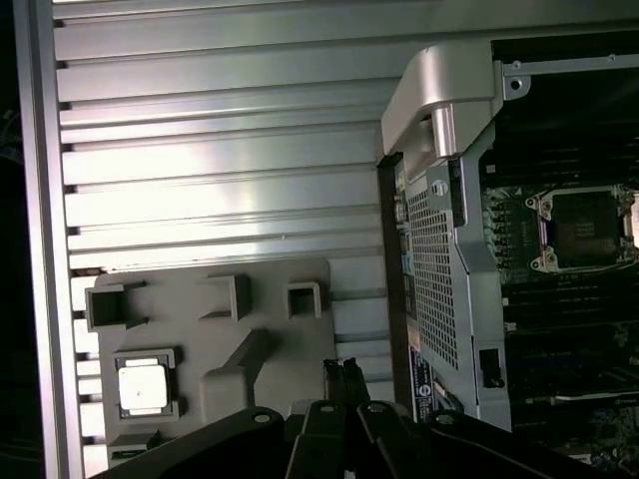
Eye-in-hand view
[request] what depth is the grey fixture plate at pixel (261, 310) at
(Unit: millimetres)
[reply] 365 mm from the camera.
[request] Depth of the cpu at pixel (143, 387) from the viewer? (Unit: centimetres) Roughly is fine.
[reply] It's about 35 cm away.
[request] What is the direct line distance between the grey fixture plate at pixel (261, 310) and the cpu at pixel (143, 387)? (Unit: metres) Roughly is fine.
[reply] ~0.12 m
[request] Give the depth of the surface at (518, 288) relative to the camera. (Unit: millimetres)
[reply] About 348 mm.
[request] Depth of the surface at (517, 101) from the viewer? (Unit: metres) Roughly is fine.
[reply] Depth: 0.21 m.
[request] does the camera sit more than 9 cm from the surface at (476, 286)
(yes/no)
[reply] Yes
